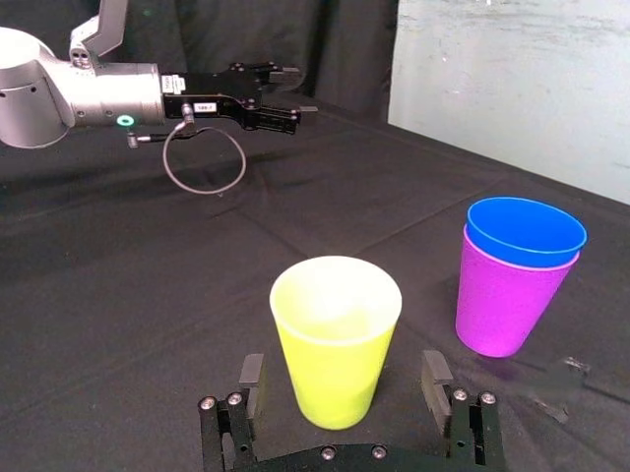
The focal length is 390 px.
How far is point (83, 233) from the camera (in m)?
0.391
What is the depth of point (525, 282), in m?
0.210
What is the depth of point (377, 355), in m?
0.178
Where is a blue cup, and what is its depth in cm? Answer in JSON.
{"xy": [524, 231], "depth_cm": 25.6}
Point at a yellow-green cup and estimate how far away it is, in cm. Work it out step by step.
Location: (336, 304)
Endpoints: (323, 257), (366, 411)
Span in pixels = √((366 − 323)² + (411 − 257)²) = 160 px
Real span ≈ 8.9 cm
Depth = focal length × real span / span in pixels = 390 × 8.9 / 160 = 21.7 cm
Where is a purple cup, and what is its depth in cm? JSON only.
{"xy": [504, 299], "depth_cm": 22.3}
